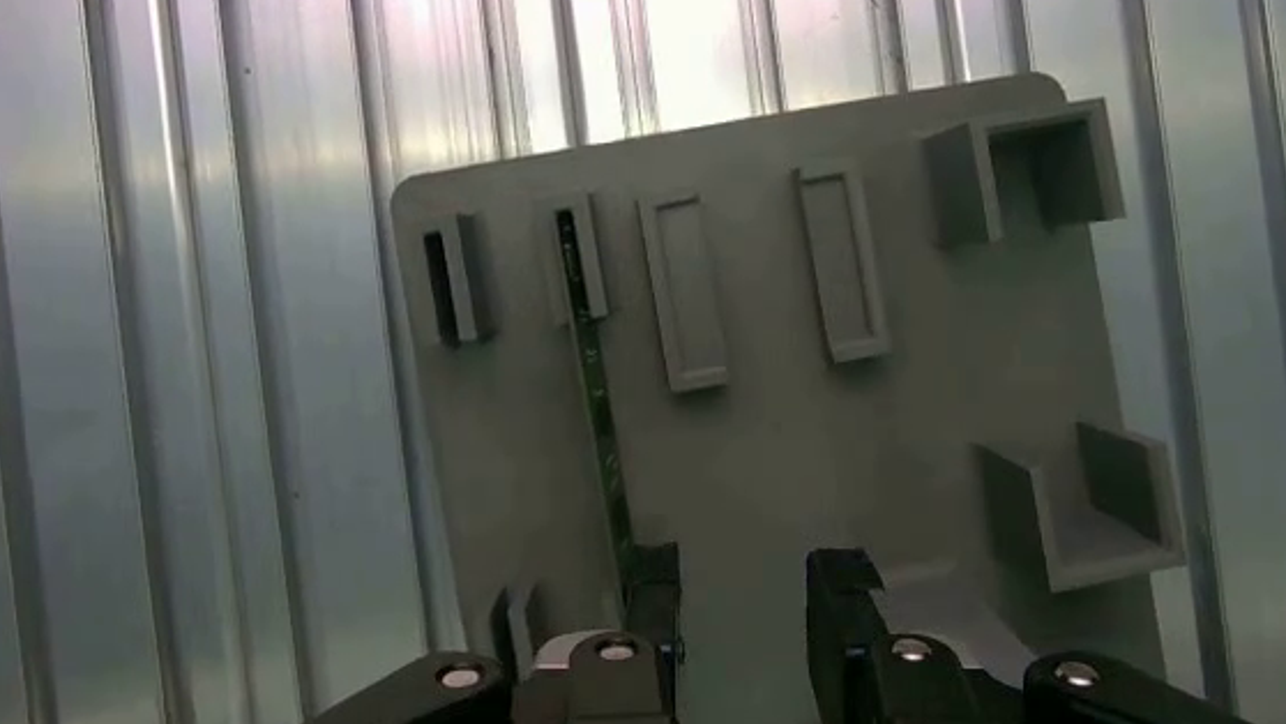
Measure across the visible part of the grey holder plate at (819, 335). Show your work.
Real size ~ 20.3 cm
Edge pixels: (446, 502), (1113, 384)
Apparent size = sqrt((1113 - 446)**2 + (502 - 384)**2) = 677 px
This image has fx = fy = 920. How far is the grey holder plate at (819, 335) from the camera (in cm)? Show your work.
Distance from the camera = focal length * real size / apparent size = 920 * 20.3 / 677 = 27.6 cm
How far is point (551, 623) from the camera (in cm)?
26.7
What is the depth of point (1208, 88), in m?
0.289
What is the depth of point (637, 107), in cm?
28.3
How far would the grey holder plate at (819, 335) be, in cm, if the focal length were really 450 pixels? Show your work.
Distance from the camera = focal length * real size / apparent size = 450 * 20.3 / 677 = 13.5 cm
